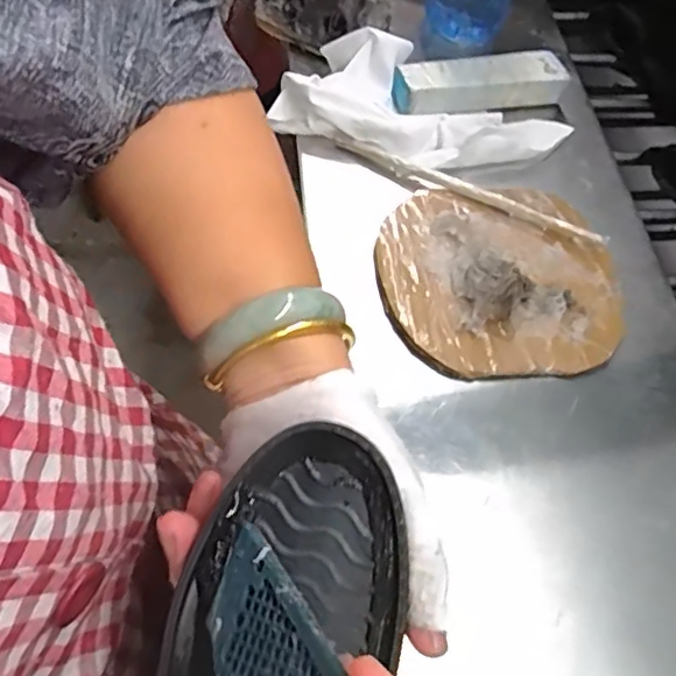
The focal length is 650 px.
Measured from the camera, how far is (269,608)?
0.19 metres

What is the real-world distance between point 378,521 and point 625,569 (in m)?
0.20

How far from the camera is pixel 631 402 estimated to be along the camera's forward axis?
0.38 m

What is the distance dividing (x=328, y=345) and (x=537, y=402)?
0.16m

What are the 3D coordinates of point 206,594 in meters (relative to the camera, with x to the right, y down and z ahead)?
(-0.042, 0.082, 0.212)

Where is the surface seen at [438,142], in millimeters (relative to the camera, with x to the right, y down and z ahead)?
(72, -140, 463)

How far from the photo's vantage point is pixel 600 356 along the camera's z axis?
15.34 inches

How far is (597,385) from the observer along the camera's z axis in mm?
388

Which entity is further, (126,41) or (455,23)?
(455,23)

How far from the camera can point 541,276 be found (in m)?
0.41

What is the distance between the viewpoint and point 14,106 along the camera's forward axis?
22.3 centimetres

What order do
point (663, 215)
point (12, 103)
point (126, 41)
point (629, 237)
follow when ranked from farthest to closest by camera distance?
1. point (663, 215)
2. point (629, 237)
3. point (126, 41)
4. point (12, 103)

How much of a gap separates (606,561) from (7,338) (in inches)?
12.45

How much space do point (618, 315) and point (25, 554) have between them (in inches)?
13.72

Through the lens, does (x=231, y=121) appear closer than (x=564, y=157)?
Yes

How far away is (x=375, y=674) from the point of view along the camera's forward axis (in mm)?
157

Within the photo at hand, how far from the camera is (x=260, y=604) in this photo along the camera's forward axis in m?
0.20

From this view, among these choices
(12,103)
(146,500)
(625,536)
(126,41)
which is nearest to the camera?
(12,103)

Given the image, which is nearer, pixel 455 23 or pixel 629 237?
pixel 629 237

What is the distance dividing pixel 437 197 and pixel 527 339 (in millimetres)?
118

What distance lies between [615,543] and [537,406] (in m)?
0.08

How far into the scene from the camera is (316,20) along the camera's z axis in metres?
0.50

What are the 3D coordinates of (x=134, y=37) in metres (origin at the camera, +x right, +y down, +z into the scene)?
(-0.080, -0.119, 0.254)
